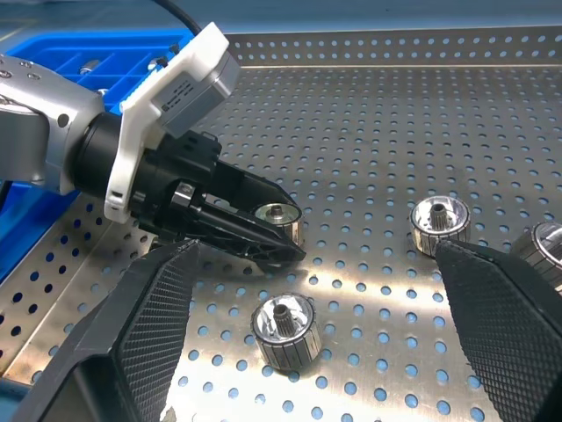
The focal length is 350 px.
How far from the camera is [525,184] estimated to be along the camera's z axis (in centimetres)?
28.7

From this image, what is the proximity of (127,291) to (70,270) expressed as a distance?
0.242 m

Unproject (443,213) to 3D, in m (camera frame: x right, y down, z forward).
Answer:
(0.113, 0.003, 0.229)

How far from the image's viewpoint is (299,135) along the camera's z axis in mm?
371

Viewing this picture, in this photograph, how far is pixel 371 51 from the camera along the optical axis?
444 millimetres

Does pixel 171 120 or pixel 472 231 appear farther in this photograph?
pixel 472 231

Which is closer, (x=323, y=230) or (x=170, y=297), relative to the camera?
(x=170, y=297)

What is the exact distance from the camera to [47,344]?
0.781 feet

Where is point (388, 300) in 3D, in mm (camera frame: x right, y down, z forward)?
(75, 59, 226)

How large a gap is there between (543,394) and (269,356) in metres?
0.155

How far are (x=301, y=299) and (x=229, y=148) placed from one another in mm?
217

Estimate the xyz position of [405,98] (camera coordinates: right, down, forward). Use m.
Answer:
(0.150, -0.126, 0.396)

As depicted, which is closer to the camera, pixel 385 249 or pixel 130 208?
pixel 130 208

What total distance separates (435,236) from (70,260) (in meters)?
0.272

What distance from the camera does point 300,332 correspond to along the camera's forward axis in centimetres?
19.2

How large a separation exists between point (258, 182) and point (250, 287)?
0.253 feet

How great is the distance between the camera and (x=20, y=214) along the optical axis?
246 mm

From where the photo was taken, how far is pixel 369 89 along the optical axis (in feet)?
1.383

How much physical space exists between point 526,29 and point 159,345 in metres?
0.493

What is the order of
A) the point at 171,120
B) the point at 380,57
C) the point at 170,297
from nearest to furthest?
the point at 170,297
the point at 171,120
the point at 380,57

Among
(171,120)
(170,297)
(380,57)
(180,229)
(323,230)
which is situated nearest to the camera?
(170,297)

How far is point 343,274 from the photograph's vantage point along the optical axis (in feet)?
0.796

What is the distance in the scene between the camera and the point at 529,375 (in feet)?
0.213
